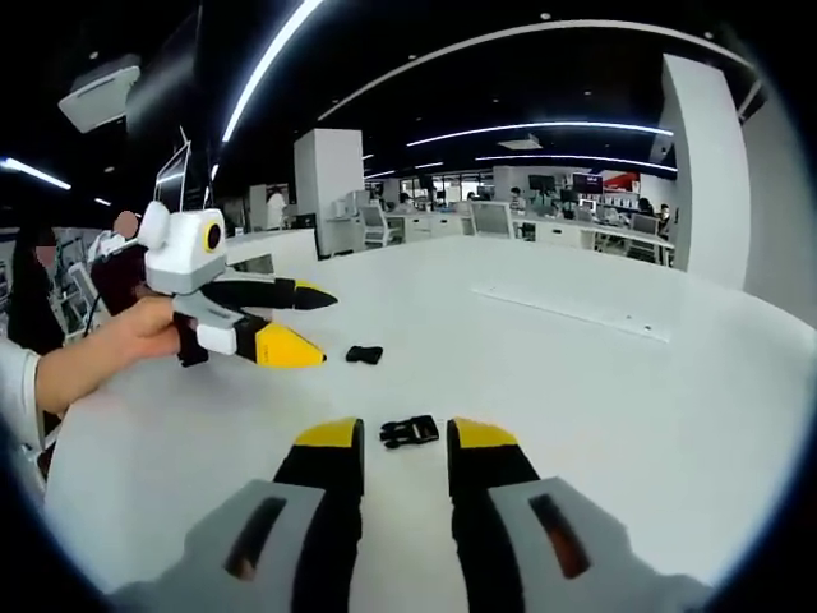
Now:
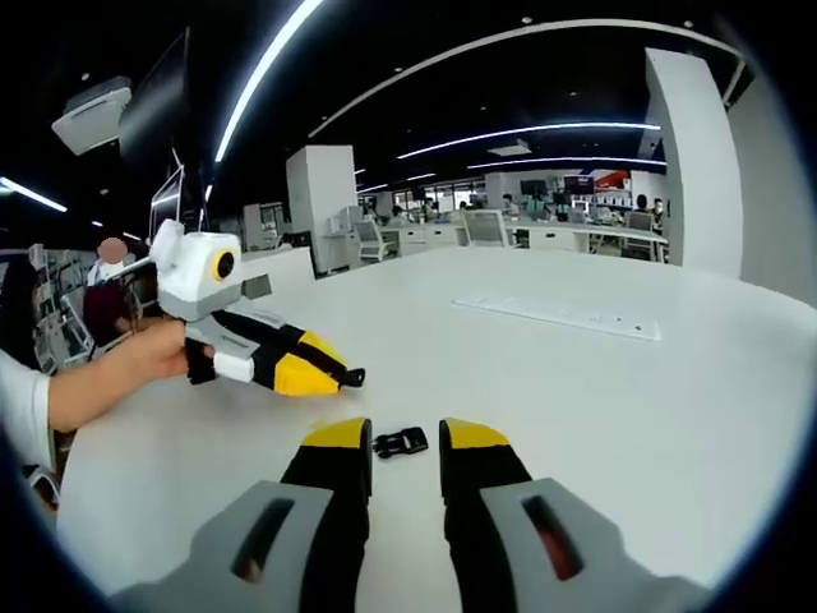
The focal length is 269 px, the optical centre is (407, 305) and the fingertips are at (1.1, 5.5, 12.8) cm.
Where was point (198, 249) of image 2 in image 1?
[189, 222]
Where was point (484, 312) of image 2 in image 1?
[491, 301]
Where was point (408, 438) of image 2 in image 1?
[418, 427]
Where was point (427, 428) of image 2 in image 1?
[436, 418]
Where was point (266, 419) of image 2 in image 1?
[261, 403]
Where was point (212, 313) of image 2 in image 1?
[201, 287]
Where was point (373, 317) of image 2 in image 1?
[380, 299]
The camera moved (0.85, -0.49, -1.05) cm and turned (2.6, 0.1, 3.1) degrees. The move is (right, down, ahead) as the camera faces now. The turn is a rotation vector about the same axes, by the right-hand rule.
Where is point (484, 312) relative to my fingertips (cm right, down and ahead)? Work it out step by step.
In image 1: (491, 301)
Lens distortion: small
Corrected for the turn = (491, 301) rotated by (-2.6, -0.1, -3.1) degrees = (490, 309)
Parallax in x = 490 - 484 = 6 px, too small to triangulate
Depth by eye ≈ 35.5 cm
Right of the camera ≈ 10.5 cm
Down from the camera ≈ 0.9 cm
From the fingertips = (right, down, depth) - fingertips = (10.5, 0.9, 35.5) - (1.1, 5.5, 12.8) = (9.4, -4.6, 22.7) cm
Between the fingers? no
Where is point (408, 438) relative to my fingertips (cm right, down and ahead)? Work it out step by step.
In image 1: (418, 427)
Lens distortion: small
Corrected for the turn = (418, 427) rotated by (-2.6, -0.1, -3.1) degrees = (425, 441)
Parallax in x = 425 - 408 = 17 px
Pixels from centre = 425 - 407 = 18 px
Depth = (focal length * move right - pixels from centre * move ahead) / parallax = (269 * 0.85 - 18 * (-1.05)) / 17 = (228.65 - (-18.9)) / 17 = 247.55 / 17 = 14.6 cm
Right of the camera ≈ 0.1 cm
Down from the camera ≈ 7.9 cm
From the fingertips = (right, down, depth) - fingertips = (0.1, 7.9, 14.6) - (1.1, 5.5, 12.8) = (-1.0, 2.4, 1.8) cm
Between the fingers? no
